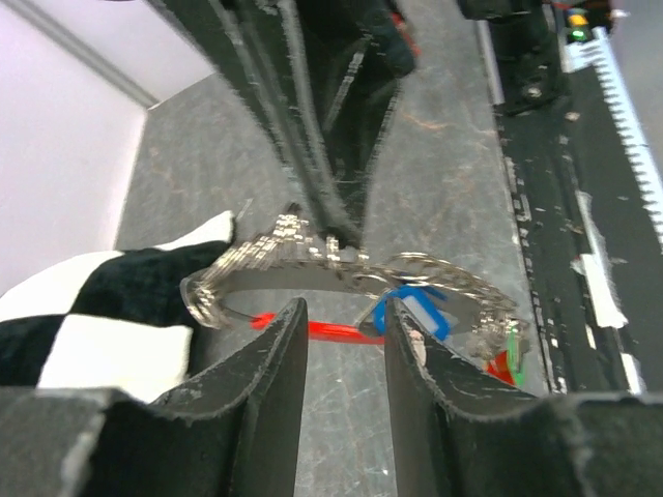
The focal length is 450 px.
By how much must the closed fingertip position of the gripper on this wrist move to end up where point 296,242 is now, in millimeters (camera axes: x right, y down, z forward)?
(-16, -21, 2)

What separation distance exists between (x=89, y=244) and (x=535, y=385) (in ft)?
2.602

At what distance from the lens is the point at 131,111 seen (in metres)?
0.995

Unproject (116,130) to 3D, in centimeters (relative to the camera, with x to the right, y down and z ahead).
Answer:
(-45.0, -24.6, 95.3)

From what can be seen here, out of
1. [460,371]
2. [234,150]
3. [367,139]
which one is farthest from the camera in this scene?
[234,150]

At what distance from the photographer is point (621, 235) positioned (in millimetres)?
397

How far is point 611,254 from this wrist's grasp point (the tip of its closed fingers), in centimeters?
35.2

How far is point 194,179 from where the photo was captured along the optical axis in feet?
2.621

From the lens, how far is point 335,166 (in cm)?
14.4

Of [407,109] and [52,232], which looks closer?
[407,109]

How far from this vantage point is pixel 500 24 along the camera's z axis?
0.483m

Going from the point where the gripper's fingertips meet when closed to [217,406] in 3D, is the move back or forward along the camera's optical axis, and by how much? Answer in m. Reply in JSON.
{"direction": "back", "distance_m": 0.080}

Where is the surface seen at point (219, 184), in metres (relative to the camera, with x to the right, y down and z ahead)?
(-0.186, -0.106, 0.753)

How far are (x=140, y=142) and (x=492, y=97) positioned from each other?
73.9cm

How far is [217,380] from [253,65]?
0.104 meters

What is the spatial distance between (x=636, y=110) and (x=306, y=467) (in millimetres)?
501

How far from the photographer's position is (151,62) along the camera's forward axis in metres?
0.943

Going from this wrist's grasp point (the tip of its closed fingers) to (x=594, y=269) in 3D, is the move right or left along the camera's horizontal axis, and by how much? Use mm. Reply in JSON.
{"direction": "right", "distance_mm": 237}

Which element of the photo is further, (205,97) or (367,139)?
(205,97)

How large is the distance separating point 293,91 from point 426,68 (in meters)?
0.528

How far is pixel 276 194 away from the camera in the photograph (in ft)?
2.199

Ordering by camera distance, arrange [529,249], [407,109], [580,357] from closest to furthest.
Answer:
[580,357] → [529,249] → [407,109]

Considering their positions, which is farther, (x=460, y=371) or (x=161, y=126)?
(x=161, y=126)

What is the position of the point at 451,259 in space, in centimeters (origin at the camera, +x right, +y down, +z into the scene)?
(13.0, 1.2, 48.1)

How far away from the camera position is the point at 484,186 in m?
0.492

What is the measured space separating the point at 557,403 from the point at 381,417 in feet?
1.486

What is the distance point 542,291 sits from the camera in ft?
1.368
